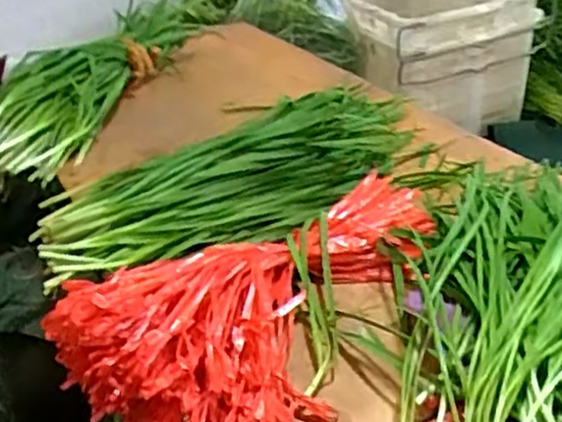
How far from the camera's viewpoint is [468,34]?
5.851 ft

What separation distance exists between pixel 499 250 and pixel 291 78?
0.554m

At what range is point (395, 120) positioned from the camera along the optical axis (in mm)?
859

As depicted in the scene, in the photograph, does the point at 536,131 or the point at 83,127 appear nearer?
the point at 83,127

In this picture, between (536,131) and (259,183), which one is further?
(536,131)

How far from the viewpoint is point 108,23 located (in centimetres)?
188.2

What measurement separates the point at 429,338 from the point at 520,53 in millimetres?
1704

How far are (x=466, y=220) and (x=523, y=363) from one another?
18.9 cm

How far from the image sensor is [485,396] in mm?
423

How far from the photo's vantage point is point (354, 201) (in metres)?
0.652

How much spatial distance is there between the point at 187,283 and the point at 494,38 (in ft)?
4.972

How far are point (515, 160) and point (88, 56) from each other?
0.601 metres

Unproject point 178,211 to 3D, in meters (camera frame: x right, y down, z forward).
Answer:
(-0.103, 0.001, 0.693)

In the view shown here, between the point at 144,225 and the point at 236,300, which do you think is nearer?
the point at 236,300

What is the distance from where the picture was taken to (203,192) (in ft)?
2.364

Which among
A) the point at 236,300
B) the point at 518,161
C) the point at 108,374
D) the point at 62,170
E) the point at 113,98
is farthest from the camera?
the point at 113,98

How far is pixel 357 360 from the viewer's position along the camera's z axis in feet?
1.793

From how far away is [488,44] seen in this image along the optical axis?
6.016ft

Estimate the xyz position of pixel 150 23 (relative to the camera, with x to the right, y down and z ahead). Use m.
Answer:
(-0.201, -0.290, 1.061)

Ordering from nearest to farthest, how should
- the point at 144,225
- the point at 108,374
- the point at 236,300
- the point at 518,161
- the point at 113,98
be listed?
the point at 108,374
the point at 236,300
the point at 144,225
the point at 518,161
the point at 113,98

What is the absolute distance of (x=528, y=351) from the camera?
432 millimetres

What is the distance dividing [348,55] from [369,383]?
4.503 feet

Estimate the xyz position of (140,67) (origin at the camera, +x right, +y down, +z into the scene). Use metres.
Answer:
(-0.207, -0.211, 1.008)
